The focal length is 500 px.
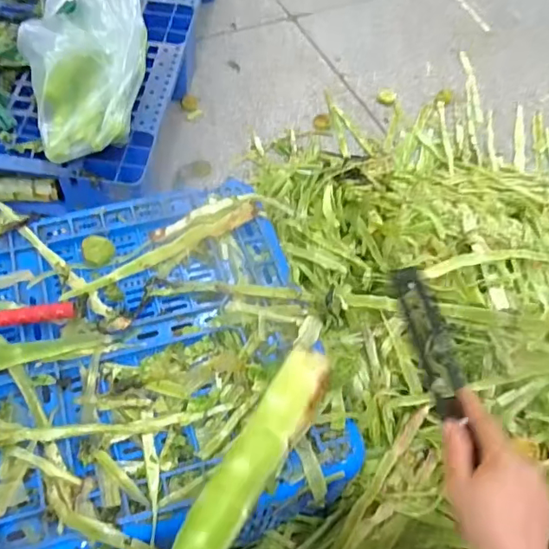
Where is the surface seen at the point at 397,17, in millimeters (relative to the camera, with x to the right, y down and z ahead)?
(333, -717, 1538)

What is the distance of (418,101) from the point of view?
1.366 metres

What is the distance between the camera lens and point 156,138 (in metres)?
0.992

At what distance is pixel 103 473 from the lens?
1.429ft

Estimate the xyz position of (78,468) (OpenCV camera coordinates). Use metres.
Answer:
(-0.186, 0.185, 0.437)

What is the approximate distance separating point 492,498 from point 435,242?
430 millimetres

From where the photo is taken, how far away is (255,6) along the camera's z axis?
5.017 feet

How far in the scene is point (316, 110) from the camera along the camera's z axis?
4.264 ft

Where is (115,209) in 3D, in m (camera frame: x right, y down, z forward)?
(-0.198, -0.078, 0.602)

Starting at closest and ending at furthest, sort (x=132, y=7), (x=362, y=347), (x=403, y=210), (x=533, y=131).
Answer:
(x=362, y=347) → (x=403, y=210) → (x=132, y=7) → (x=533, y=131)

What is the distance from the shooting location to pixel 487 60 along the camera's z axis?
1.469m

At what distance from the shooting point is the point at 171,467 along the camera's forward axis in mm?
450

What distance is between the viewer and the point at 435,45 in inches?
58.46

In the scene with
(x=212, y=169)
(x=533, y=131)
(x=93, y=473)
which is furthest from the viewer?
(x=533, y=131)

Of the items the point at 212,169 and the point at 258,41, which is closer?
the point at 212,169

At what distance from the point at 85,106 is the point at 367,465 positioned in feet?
2.439

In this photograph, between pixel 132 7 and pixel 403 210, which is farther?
pixel 132 7

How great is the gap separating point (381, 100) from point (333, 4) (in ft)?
1.399

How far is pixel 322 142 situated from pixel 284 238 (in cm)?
43.2

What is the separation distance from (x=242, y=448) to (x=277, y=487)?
6.8 centimetres

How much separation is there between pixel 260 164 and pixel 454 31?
75.8 cm

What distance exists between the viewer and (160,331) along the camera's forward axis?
1.736 ft

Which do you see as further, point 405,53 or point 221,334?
point 405,53
